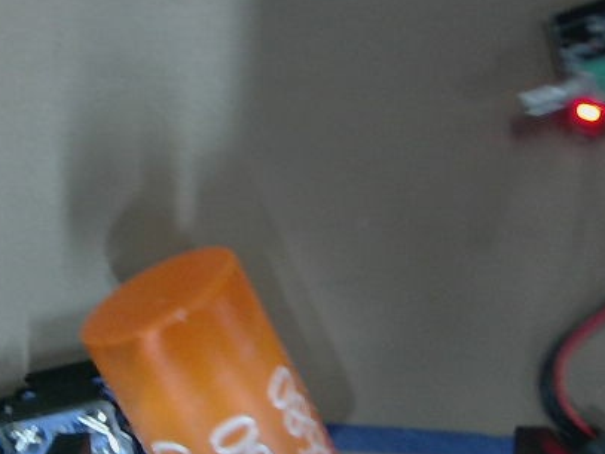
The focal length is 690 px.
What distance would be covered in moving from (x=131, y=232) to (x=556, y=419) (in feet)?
0.477

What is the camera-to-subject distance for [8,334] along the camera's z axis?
208 millimetres

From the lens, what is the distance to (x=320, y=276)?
0.210 metres

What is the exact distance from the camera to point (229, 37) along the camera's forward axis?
0.187 meters

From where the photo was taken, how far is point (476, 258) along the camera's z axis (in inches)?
8.33

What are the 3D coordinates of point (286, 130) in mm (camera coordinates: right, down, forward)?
(-5, -28, 196)

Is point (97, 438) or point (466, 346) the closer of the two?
point (97, 438)

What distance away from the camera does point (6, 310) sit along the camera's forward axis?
0.674ft

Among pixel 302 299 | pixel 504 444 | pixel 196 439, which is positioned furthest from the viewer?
pixel 504 444

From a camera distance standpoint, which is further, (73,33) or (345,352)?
(345,352)

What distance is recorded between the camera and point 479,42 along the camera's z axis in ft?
0.631

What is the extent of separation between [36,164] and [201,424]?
0.288ft

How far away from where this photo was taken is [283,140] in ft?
0.644

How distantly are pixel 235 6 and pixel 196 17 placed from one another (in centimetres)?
1.1

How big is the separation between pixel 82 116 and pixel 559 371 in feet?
0.540

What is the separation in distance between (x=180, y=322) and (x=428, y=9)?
0.106 metres

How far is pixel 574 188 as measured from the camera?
8.16 inches

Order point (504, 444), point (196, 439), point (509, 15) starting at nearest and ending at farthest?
1. point (196, 439)
2. point (509, 15)
3. point (504, 444)

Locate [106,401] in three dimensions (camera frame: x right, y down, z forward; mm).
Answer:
(-56, 49, 194)

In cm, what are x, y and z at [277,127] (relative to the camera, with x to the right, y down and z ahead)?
(-0.7, -2.8, 19.5)

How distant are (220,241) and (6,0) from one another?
0.295ft

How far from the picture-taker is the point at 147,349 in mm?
161

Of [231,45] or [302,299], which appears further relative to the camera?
[302,299]
